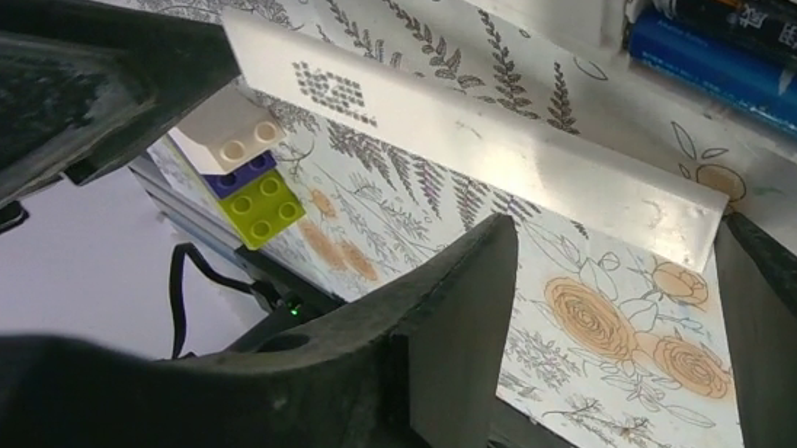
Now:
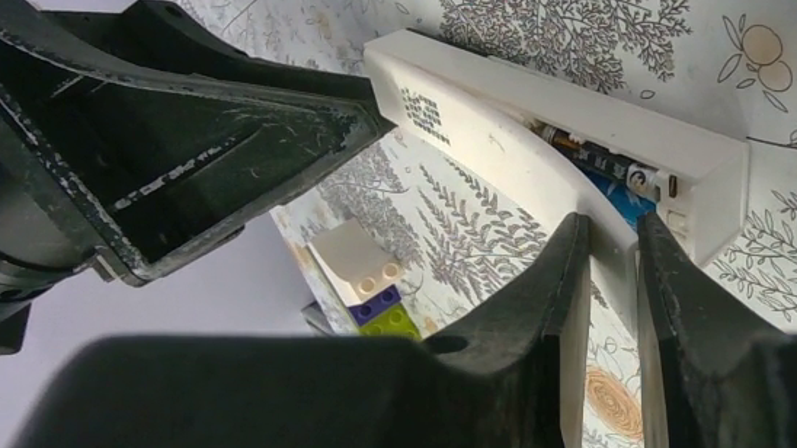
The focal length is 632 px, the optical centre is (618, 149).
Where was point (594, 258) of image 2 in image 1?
moved
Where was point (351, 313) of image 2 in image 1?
[207, 182]
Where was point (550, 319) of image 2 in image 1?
on the gripper
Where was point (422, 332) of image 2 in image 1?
[307, 207]
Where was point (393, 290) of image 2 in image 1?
[267, 155]
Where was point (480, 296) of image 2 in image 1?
[406, 177]
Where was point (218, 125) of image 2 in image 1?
out of view
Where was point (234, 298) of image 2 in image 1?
hidden
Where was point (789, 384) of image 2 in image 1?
on the gripper
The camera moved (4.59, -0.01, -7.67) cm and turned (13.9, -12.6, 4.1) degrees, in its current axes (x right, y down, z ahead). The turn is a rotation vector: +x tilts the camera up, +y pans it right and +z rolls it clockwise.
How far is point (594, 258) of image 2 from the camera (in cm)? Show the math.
Same point in image 1: it moved, so can't triangulate
Depth by eye ~ 15.2 cm
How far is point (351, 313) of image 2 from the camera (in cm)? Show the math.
Same point in image 1: (207, 182)
Lens distortion: small
Without the rotation = (207, 182) rotated by (-13.9, 12.6, -4.1) degrees = (378, 352)
Shift in y = 352 - 313 = 39 px
Pixels from centre = 352 - 149 = 203 px
Depth = (focal length * move down - pixels from centre * move ahead) / shift = (632 * (-0.01) - 203 * (-7.67)) / 39 = (-6.32 - (-1557.01)) / 39 = 1550.69 / 39 = 39.8 cm
